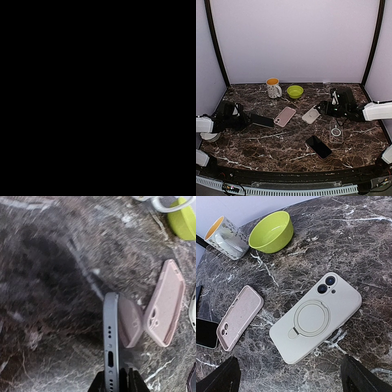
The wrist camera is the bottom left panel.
In the tool frame, where vertically is the slim grey phone at (110, 339) compared with the gripper's line of pointing? Use a full sentence.
In the tool frame, the up-or-down offset from the tool line to the slim grey phone at (110, 339) is 1.3 inches up.
Report the depth value at the slim grey phone at (110, 339). Use a full sentence.
The z-distance from the camera to the slim grey phone at (110, 339) is 3.1 inches.
Compute the lateral displacement of the slim grey phone at (110, 339) from the center of the fingertips. Use a full sentence.
To line the gripper up with the slim grey phone at (110, 339), it needs to move 0.2 inches left.
